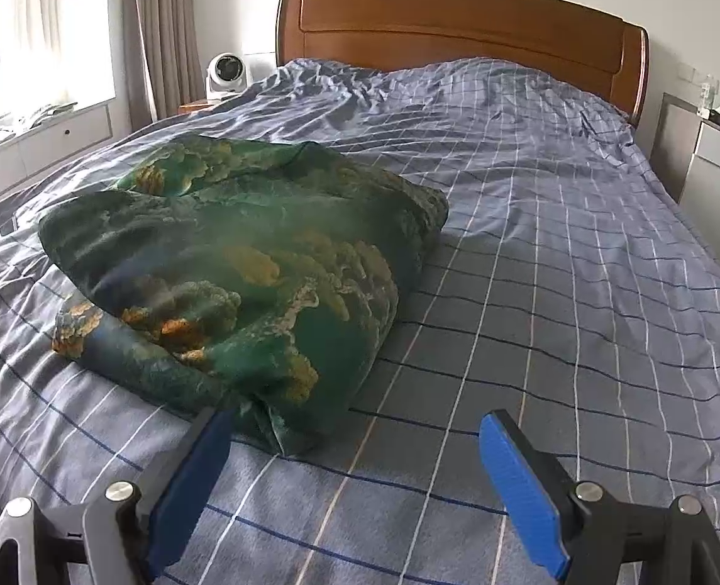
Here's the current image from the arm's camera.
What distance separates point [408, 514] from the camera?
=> 186 millimetres
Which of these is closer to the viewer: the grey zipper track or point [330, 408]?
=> no grey zipper track visible
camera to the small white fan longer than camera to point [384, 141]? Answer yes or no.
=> yes
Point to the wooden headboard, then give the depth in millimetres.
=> [461, 28], 1373 millimetres
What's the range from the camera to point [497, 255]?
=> 420 millimetres
